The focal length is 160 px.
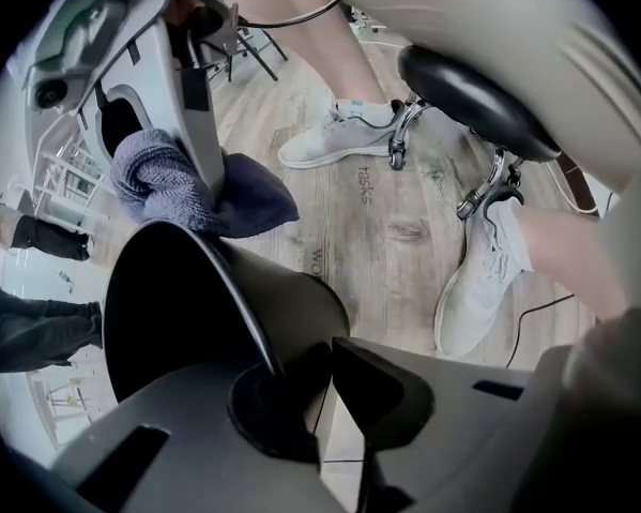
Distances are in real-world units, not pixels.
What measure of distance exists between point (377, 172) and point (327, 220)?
161 mm

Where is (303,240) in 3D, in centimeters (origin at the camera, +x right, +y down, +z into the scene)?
(-3.5, -3.3, 33.0)

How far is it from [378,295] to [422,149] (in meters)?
0.378

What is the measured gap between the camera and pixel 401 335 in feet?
0.826

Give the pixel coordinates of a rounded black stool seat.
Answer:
(485, 93)

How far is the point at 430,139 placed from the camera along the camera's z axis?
0.326 meters

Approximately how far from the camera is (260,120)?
0.477m

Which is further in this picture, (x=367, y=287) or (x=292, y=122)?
(x=292, y=122)

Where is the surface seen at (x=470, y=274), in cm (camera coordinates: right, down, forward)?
(23.5, 2.8, 19.7)

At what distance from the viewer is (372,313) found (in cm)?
27.2

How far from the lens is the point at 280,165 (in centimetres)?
39.3

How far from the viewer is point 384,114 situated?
9.60 inches

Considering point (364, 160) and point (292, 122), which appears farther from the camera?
point (292, 122)

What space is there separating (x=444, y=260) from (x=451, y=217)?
9.7 centimetres

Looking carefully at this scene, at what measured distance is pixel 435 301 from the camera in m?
0.252

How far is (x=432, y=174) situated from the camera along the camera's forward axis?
0.999 ft

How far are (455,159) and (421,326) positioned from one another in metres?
0.414

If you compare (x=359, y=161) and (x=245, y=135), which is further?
(x=245, y=135)
